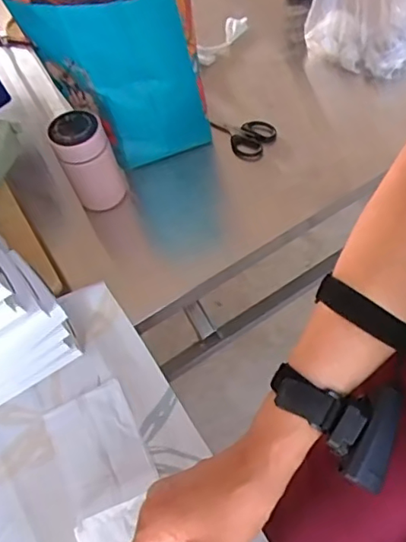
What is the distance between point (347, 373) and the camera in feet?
1.227

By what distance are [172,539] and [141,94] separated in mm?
526

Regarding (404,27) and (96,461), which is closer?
(96,461)

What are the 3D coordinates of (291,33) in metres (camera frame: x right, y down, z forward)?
(0.156, -0.415, 0.940)

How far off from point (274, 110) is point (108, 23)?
12.22 inches

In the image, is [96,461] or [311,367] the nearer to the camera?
[311,367]

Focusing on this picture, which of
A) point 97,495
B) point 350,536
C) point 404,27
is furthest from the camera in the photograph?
point 404,27

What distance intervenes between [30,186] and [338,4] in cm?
54.1

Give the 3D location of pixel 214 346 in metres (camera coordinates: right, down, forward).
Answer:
(0.024, 0.121, 0.917)

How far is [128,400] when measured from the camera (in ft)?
1.880

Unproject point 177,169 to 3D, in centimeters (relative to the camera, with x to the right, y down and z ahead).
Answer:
(-3.3, -14.8, 81.5)

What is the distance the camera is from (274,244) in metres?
0.717

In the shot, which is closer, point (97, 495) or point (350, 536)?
point (350, 536)

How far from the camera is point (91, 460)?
554 mm

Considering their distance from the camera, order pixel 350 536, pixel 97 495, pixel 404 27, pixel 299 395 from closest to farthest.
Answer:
pixel 299 395, pixel 350 536, pixel 97 495, pixel 404 27

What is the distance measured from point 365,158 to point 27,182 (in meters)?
0.475

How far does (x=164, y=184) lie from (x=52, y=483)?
42.3cm

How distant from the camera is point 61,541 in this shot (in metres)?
0.518

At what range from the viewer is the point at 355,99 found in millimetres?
842

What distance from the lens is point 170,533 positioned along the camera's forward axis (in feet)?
1.208

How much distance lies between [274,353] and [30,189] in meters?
0.580

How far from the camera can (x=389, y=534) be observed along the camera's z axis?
467 millimetres

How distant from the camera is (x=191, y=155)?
81.4cm
